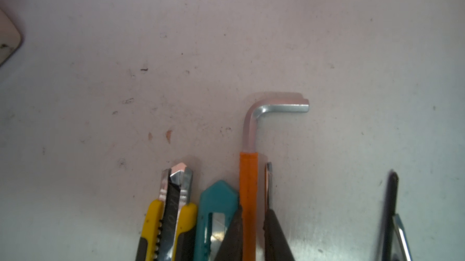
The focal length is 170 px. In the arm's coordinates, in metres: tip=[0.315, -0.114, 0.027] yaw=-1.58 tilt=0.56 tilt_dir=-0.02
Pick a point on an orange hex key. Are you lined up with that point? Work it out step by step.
Orange hex key: pixel (248, 175)
Spot straight below the gripper: (249, 215)
Offset right in the picture ≈ -0.001 m
Offset up in the picture ≈ 0.022 m
Picture right, in the arm's axes = (cos(yaw), sin(yaw)) = (cos(-1.58), sin(-1.58)) = (-0.009, -1.000)
Picture up, in the arm's axes = (-sin(yaw), cos(yaw)) = (1.000, -0.009)
Move = offset right * picture right + offset up * picture up = -0.001 * (-0.009, -1.000) + 0.022 * (1.000, -0.009) = (0.022, 0.001) m
Target = tip + move = (0.315, -0.114) + (0.022, 0.001) = (0.337, -0.113) m
Length of the move = sqrt(0.022^2 + 0.001^2) = 0.022 m
Lined up (within 0.02 m)? 0.022 >= 0.02, so no
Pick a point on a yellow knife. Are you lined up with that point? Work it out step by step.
Yellow knife: pixel (173, 213)
Spot straight below the gripper: (249, 215)
Offset right in the picture ≈ -0.047 m
Offset up in the picture ≈ 0.000 m
Picture right, in the arm's axes = (cos(yaw), sin(yaw)) = (cos(-1.58), sin(-1.58)) = (-0.009, -1.000)
Picture up, in the arm's axes = (-sin(yaw), cos(yaw)) = (1.000, -0.009)
Move = offset right * picture right + offset up * picture up = -0.047 * (-0.009, -1.000) + 0.000 * (1.000, -0.009) = (0.000, 0.047) m
Target = tip + move = (0.315, -0.114) + (0.000, 0.047) = (0.315, -0.067) m
Length of the move = sqrt(0.000^2 + 0.047^2) = 0.047 m
Lined up (within 0.02 m)? 0.047 >= 0.02, so no
